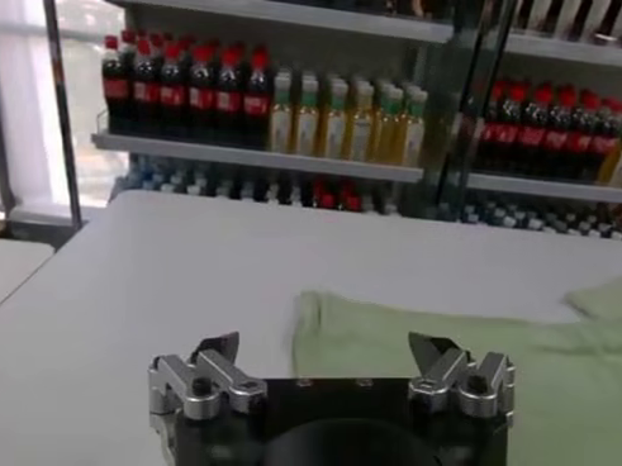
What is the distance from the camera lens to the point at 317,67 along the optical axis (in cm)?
133.2

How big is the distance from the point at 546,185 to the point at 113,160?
151.7 centimetres

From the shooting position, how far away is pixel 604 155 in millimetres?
1199

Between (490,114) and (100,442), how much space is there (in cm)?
115.8

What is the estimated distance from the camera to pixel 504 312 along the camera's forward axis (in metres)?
0.459

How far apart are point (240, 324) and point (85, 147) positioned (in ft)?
5.070

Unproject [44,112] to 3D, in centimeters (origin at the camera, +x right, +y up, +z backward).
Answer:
(-107.6, 48.8, -165.7)

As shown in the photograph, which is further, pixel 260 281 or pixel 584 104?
pixel 584 104

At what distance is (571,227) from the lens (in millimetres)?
1335

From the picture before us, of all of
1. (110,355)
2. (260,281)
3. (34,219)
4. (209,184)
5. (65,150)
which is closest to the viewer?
(110,355)

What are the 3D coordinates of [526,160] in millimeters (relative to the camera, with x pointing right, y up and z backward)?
(610, 206, -1198)

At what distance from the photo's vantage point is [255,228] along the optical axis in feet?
1.819

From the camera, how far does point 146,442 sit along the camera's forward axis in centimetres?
26.4

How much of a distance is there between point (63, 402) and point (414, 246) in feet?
1.428

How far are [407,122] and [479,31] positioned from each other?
10.65 inches

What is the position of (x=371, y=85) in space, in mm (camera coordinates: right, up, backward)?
(169, 412, -1181)

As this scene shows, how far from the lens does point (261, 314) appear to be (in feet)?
1.303

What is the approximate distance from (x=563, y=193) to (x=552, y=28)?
43.8 cm

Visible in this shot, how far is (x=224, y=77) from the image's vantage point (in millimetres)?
1053

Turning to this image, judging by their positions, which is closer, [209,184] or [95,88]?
[209,184]

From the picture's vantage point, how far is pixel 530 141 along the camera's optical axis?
116.7cm

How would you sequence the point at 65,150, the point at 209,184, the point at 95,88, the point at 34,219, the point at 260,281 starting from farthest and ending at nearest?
the point at 34,219, the point at 95,88, the point at 209,184, the point at 65,150, the point at 260,281
